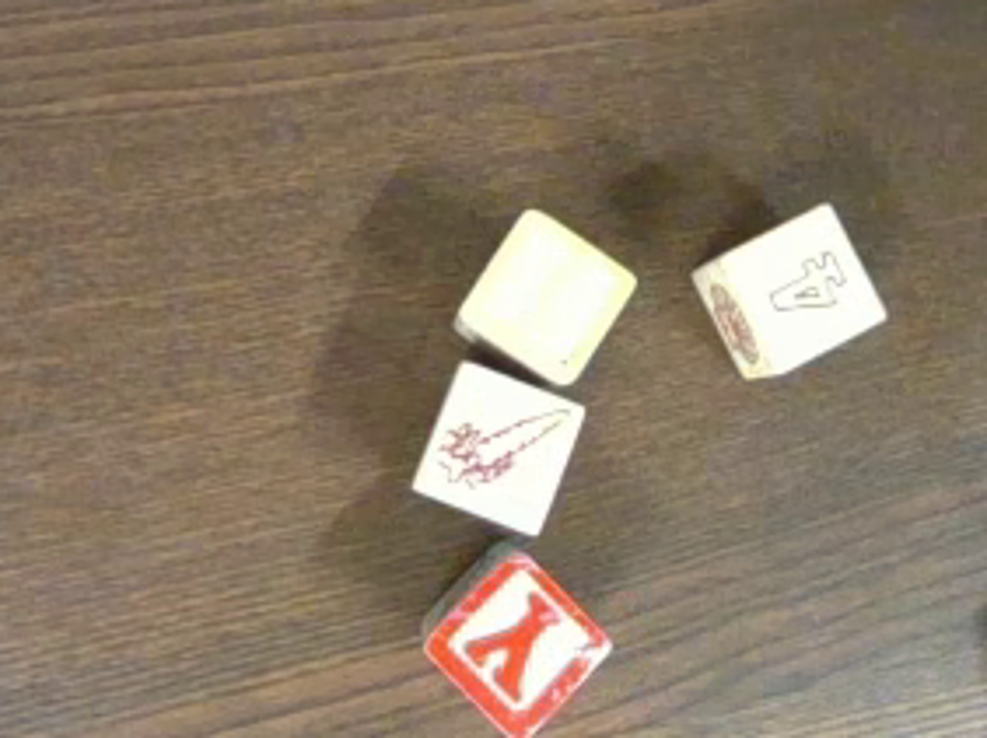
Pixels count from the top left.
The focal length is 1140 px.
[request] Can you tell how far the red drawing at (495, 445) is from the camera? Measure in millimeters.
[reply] 248 mm
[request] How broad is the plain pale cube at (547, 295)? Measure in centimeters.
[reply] 3.0 cm
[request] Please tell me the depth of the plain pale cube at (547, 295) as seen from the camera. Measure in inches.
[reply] 9.9 in
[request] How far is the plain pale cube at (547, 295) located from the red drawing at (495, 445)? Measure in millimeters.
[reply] 35 mm
